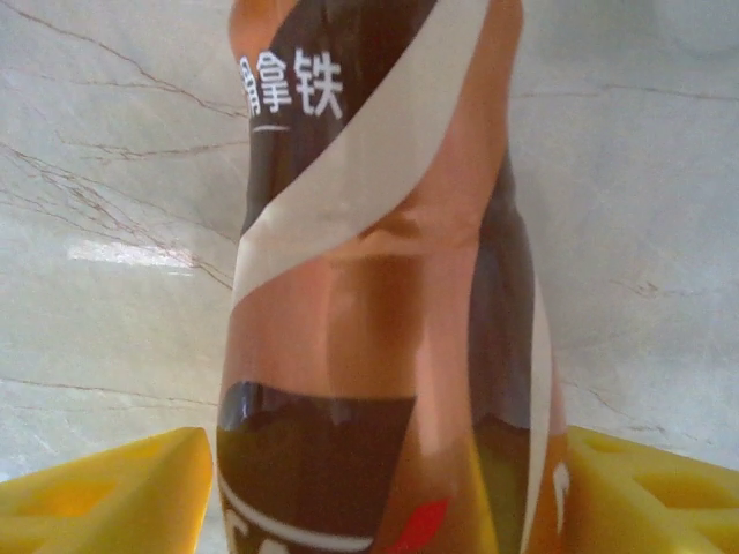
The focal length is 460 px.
[request] closest to cam between the surface at column 609, row 419 and the surface at column 214, row 64?
1) the surface at column 609, row 419 2) the surface at column 214, row 64
[reply] 2) the surface at column 214, row 64
[request] Tell me how far into the scene the surface at column 606, row 306 sits, measured from the camera.
1) 10.1cm 2) 41.5cm 3) 20.4cm
[reply] 1) 10.1cm
[request] How far away from the viewer does the surface at column 448, row 322 sit?
1) 9.7cm 2) 6.0cm 3) 3.7cm 4) 15.7cm
[reply] 2) 6.0cm
[request] The surface at column 632, row 523 is how far from the camera?
1) 2.8cm 2) 12.7cm 3) 1.3cm 4) 6.0cm
[reply] 4) 6.0cm
[request] Range to the surface at column 476, row 413?
1) 3.3cm 2) 6.2cm 3) 1.0cm 4) 1.8cm
[reply] 2) 6.2cm
[request] What's the 3D distance the surface at column 609, row 419 to the surface at column 292, row 236?
1) 18.2cm 2) 10.0cm
[reply] 2) 10.0cm
[request] Estimate, in the real 3D scene, the distance from the surface at column 476, row 413 to the surface at column 606, row 306.
1) 5.6cm 2) 9.9cm
[reply] 1) 5.6cm
[request] What's the depth to the surface at column 292, row 236?
1) 4.2cm 2) 6.0cm
[reply] 2) 6.0cm
